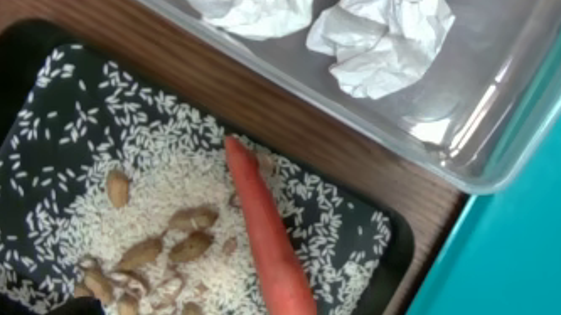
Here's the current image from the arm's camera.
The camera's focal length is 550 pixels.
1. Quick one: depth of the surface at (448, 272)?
35.0 cm
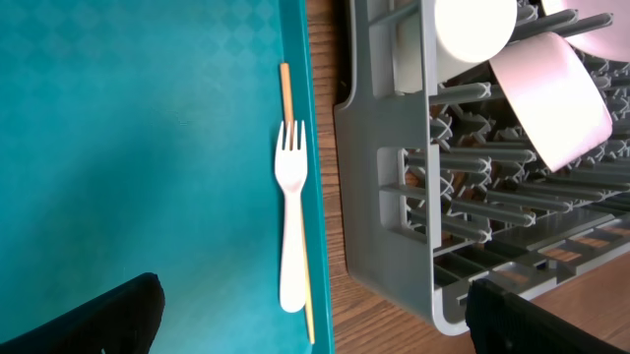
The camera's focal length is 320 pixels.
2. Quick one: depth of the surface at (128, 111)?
20.9 cm
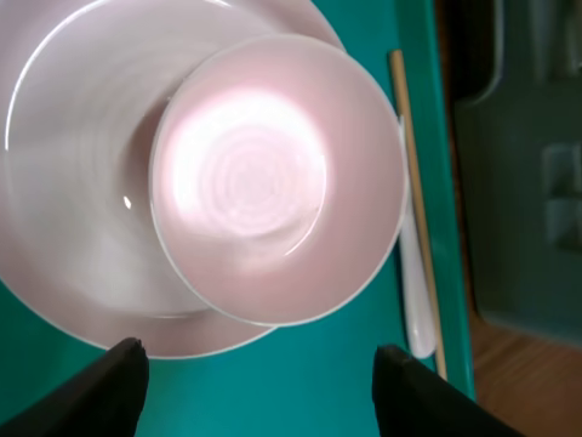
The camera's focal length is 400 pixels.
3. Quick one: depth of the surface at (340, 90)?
20.8 cm
